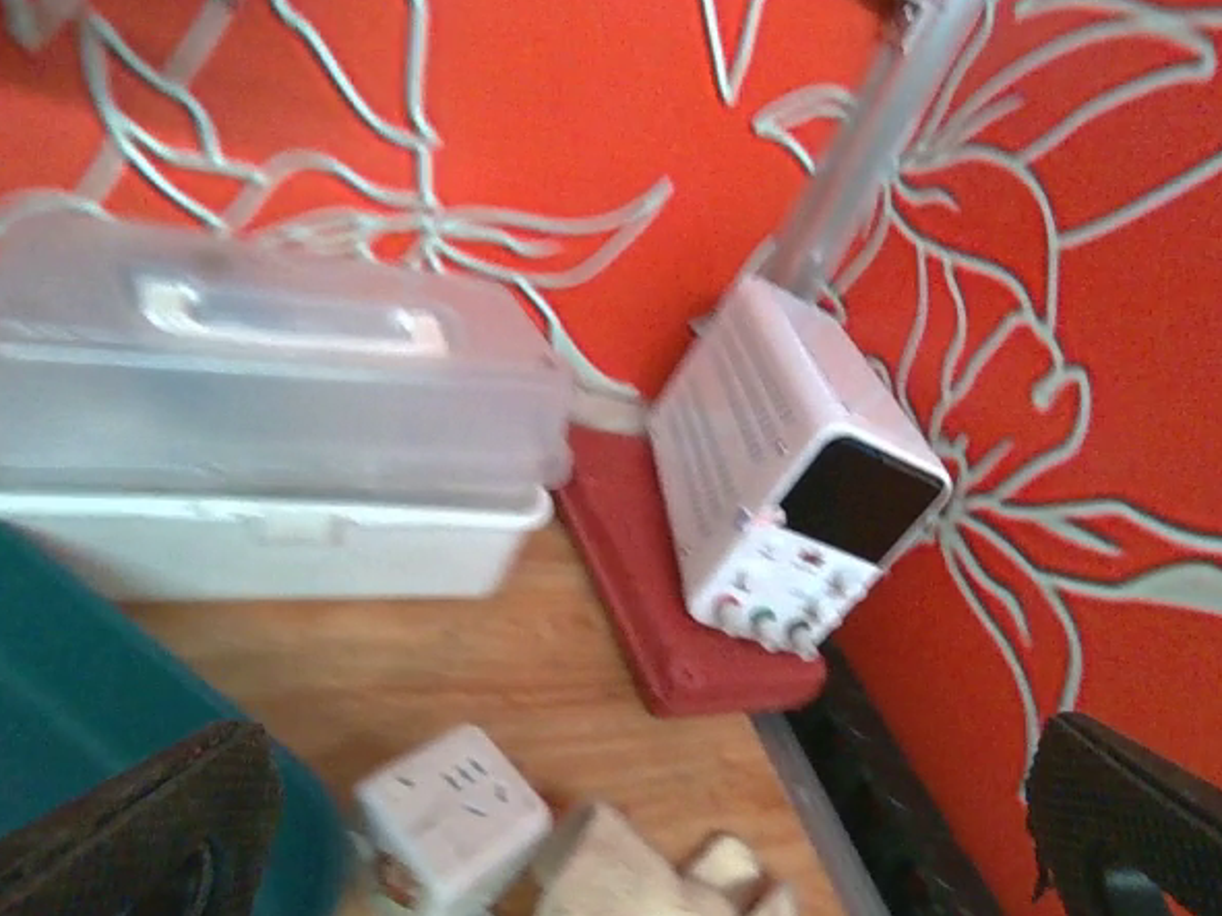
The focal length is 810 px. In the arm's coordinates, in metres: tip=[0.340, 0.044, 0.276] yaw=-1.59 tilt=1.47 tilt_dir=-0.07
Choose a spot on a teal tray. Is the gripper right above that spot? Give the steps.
Teal tray: at (87, 697)
Going straight down, the gripper lands: below the image
Error right in the image: about -0.147 m
Error up in the image: about 0.151 m
Image right, in the arm's axes = (cos(yaw), sin(yaw)) = (cos(-1.59), sin(-1.59)) = (-0.019, -1.000)
Image up, in the arm's axes = (-sin(yaw), cos(yaw)) = (1.000, -0.019)
Move = error right * image right + error up * image up = -0.147 * (-0.019, -1.000) + 0.151 * (1.000, -0.019) = (0.154, 0.144) m
Target = tip + move = (0.340, 0.044) + (0.154, 0.144) = (0.494, 0.188) m
Distance to move = sqrt(0.154^2 + 0.144^2) = 0.211 m
Lined up (within 0.02 m)? 0.211 >= 0.02, so no
